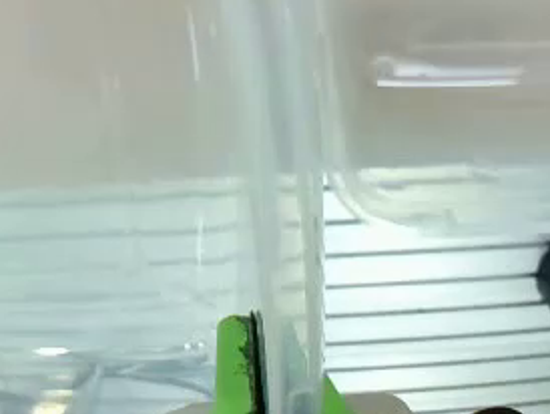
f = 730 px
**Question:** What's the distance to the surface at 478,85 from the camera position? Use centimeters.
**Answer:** 35.3 cm

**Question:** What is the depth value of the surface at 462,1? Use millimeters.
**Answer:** 331 mm

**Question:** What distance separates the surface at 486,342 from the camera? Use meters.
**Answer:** 0.617 m

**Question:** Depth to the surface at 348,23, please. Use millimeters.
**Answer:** 337 mm

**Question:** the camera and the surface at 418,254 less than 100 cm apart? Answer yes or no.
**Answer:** yes

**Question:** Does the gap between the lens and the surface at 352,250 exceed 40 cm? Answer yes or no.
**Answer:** yes

